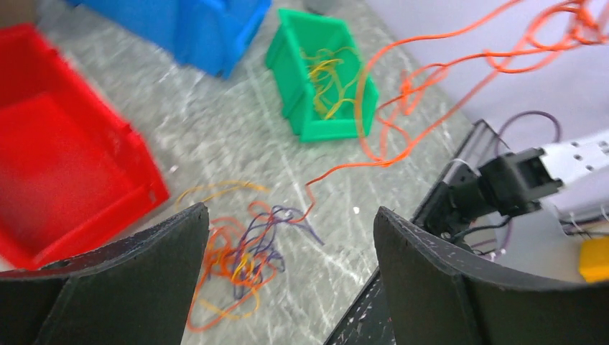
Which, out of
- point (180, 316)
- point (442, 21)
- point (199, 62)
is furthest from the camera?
point (442, 21)

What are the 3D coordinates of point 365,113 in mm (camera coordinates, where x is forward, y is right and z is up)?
(453, 91, 88)

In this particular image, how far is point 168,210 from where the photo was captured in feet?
1.06

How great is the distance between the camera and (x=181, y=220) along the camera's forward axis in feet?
0.38

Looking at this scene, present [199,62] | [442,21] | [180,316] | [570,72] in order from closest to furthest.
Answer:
[180,316] → [199,62] → [570,72] → [442,21]

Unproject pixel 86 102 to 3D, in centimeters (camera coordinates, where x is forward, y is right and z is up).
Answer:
(25.9, -18.4, 6.1)

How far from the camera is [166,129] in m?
0.36

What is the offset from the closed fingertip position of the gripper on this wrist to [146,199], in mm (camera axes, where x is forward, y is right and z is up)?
(131, -137, -5)

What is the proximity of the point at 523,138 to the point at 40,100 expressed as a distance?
841 mm

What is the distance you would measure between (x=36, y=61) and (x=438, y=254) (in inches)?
13.94

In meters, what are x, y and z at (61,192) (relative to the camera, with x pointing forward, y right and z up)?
(0.283, -0.224, -0.017)

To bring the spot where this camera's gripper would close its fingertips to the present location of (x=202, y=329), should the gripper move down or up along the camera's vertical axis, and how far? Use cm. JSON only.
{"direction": "down", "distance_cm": 13.0}

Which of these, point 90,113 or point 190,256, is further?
point 90,113

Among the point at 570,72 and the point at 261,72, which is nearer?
the point at 261,72

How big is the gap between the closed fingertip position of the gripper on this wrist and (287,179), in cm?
25.7

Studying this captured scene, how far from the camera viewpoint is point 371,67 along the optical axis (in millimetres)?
601

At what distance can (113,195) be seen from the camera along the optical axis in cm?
30.2

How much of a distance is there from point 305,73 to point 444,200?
31.7cm

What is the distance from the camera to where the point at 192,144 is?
36.6cm

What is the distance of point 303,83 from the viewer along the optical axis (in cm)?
38.2

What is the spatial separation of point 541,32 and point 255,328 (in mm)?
694

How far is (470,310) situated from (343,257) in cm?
34.3

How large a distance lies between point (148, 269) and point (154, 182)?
0.695 feet

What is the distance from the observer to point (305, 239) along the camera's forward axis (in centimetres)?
38.1

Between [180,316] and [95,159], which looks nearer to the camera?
[180,316]

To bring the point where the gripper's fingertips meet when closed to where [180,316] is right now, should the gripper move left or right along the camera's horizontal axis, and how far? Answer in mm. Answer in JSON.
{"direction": "left", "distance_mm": 40}

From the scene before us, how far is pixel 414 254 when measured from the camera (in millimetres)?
93
